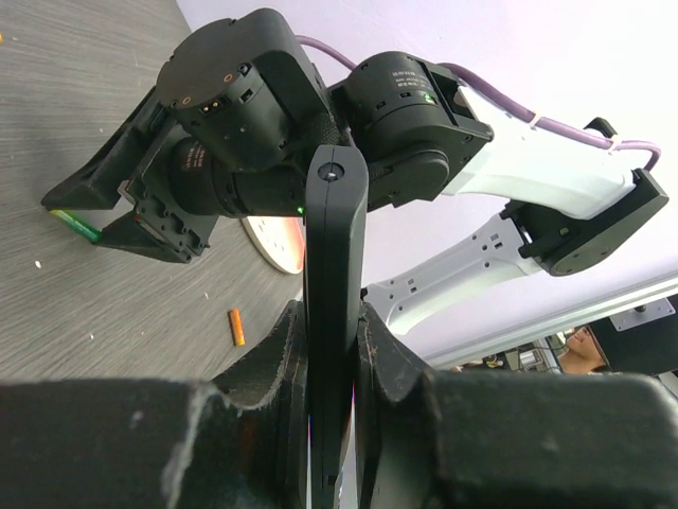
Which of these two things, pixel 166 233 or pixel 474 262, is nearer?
pixel 166 233

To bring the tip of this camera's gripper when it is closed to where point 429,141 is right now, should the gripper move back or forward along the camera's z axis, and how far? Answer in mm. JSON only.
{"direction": "forward", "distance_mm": 77}

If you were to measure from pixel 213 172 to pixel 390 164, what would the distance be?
113 millimetres

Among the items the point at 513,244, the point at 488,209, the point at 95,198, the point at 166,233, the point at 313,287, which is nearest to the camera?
the point at 313,287

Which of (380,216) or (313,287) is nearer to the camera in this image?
(313,287)

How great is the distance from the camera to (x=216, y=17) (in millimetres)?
735

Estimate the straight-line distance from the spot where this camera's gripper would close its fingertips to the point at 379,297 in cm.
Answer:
35.5

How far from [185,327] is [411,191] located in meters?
0.272

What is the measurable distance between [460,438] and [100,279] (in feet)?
1.175

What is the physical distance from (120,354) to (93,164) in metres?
0.143

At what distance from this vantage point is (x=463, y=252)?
44.6 cm

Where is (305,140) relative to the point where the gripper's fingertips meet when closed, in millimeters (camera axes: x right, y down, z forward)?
(-15, -80, 73)

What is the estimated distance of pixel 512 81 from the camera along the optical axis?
715 mm

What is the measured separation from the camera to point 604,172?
1.036ft

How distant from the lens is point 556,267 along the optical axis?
39.6cm

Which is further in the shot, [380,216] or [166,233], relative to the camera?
[380,216]

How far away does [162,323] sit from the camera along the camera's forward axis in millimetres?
375

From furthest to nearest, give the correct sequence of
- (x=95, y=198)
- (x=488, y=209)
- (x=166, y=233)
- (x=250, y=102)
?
(x=488, y=209) → (x=166, y=233) → (x=95, y=198) → (x=250, y=102)

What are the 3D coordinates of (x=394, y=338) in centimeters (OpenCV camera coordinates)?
(1.3, 2.0, 10.1)

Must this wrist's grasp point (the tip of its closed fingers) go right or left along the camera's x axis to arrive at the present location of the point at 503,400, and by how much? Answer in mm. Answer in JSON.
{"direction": "right", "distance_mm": 16}

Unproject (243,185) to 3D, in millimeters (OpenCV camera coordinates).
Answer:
(-60, -44, 256)

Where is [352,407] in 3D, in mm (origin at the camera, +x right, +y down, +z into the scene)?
(3, 42, 116)

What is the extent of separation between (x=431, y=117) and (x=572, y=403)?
0.688ft

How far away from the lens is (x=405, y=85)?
23.2cm

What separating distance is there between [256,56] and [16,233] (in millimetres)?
218

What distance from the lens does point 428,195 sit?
249 millimetres

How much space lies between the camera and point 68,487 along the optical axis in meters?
0.029
